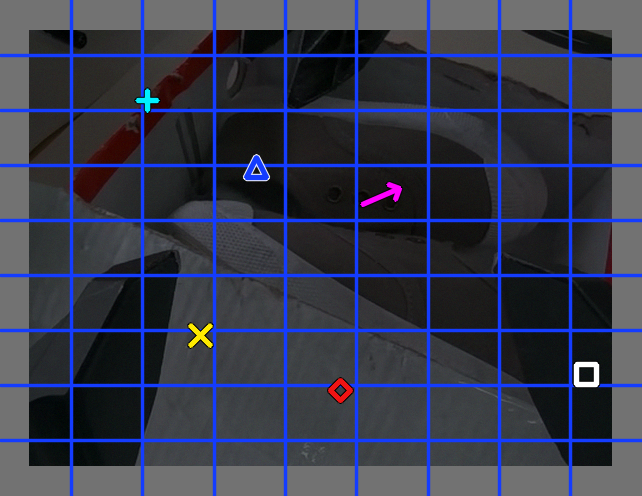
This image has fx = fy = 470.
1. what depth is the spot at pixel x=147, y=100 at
173 millimetres.
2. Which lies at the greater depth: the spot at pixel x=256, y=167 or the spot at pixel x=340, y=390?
The spot at pixel x=256, y=167.
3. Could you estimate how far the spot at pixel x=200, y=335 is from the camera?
135 millimetres.
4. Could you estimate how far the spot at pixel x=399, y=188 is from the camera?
198 millimetres.
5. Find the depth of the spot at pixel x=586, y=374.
75 millimetres.
